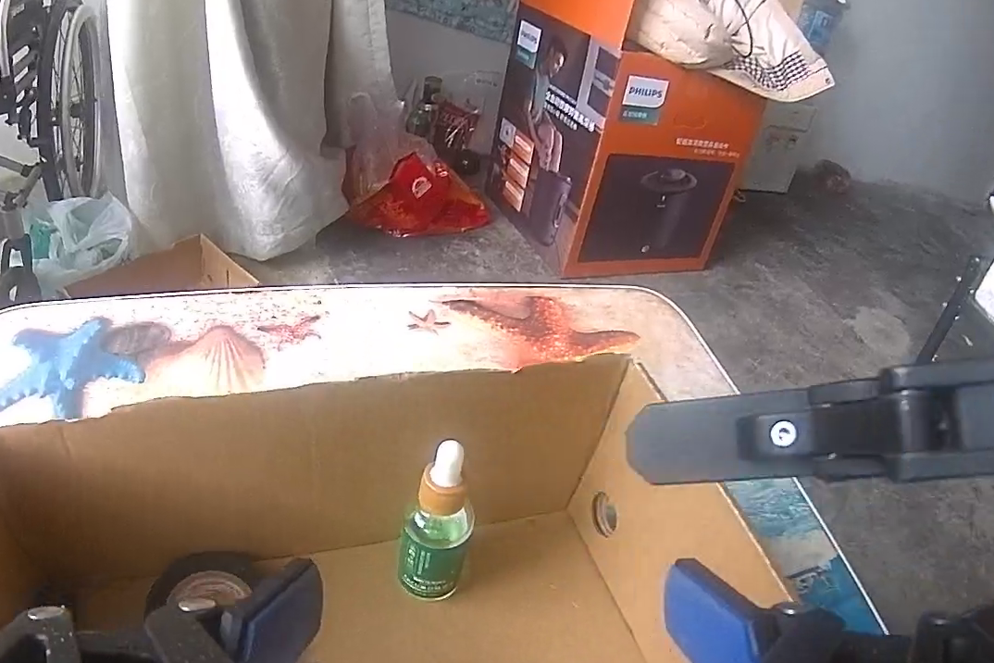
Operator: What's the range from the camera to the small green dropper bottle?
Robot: 0.317 meters
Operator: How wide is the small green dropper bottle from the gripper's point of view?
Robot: 0.030 meters
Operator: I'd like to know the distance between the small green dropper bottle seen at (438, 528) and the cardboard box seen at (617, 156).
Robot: 1.158 meters
